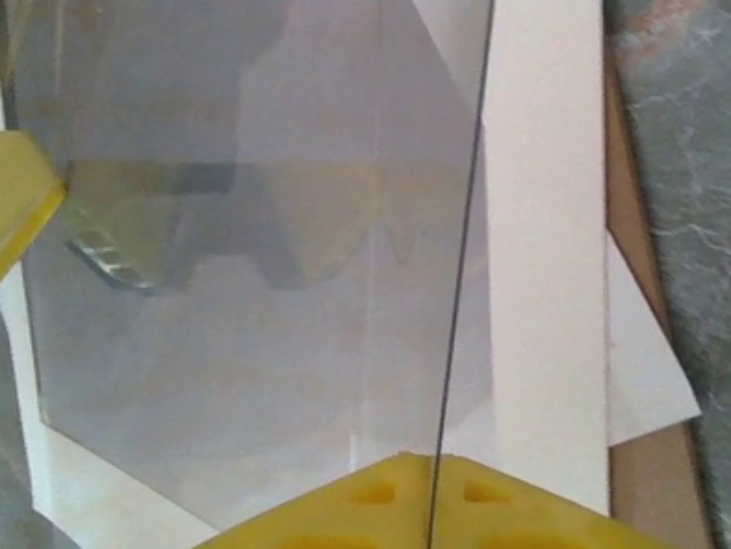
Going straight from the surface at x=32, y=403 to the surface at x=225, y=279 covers 18.6 centimetres.
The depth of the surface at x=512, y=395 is 14.1 centimetres.
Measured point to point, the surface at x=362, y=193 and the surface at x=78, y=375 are 18.9 centimetres apart.
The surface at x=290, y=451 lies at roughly 20.2 centimetres from the camera.
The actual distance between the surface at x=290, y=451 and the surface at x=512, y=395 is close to 8.1 centimetres.
